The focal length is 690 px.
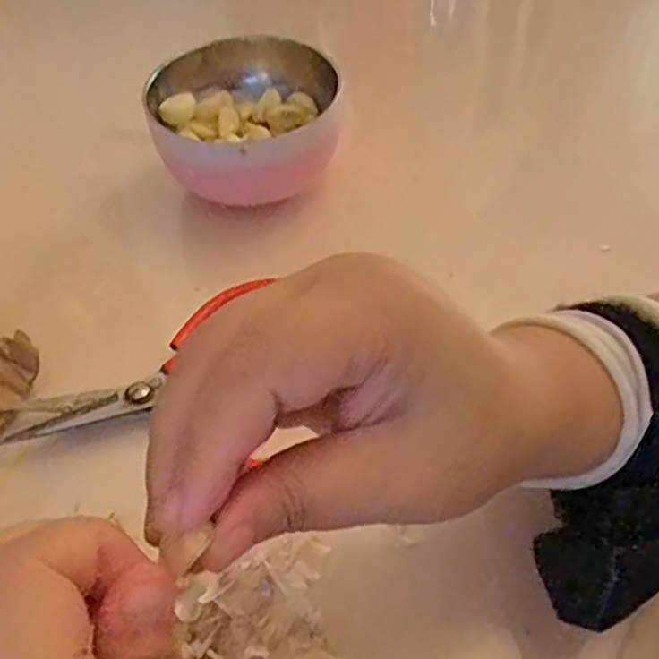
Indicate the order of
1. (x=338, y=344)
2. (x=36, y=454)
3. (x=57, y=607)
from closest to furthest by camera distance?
(x=57, y=607), (x=338, y=344), (x=36, y=454)

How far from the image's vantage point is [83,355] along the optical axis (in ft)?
4.61

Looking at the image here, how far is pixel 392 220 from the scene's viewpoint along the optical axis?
1.64m

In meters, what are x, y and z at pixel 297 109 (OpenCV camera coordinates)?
(-0.021, -0.143, 0.453)

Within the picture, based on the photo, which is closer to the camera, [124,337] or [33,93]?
[33,93]

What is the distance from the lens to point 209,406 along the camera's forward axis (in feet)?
0.55

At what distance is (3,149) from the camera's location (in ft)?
4.19

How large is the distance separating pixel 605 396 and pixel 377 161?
1.30 m

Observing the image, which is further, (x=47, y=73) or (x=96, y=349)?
(x=96, y=349)

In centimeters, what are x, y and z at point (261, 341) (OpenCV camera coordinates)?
(-1.6, 0.3, 16.9)

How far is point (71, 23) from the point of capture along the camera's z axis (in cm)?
118.5

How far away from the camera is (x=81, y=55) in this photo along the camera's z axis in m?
1.21

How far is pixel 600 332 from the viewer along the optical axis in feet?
0.79

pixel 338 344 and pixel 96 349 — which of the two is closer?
pixel 338 344

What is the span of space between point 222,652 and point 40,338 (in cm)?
127.1

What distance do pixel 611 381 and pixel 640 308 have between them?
0.147ft

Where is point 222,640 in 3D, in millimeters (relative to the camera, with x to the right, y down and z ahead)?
(-42, 123, 275)

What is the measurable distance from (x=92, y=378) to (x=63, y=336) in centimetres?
10.4

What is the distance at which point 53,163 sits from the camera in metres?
1.30

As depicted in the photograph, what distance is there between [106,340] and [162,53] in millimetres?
563

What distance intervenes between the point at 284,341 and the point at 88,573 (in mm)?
71

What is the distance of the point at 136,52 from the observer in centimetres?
120.0

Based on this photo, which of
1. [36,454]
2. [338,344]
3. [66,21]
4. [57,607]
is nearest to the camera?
[57,607]
